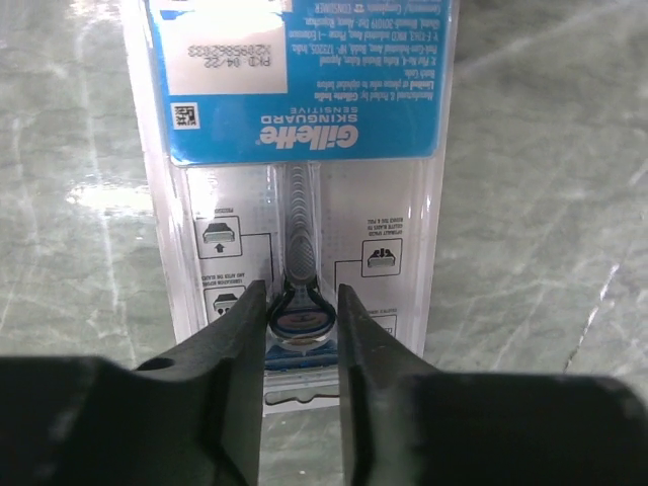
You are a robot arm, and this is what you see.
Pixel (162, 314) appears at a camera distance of 6.1 inches.
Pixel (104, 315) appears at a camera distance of 5.9 inches.
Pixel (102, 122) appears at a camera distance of 4.9 inches.
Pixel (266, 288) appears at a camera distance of 6.0 inches.
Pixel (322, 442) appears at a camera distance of 7.6 inches.
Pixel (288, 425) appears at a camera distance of 7.3 inches.
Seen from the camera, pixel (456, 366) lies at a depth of 7.4 inches.
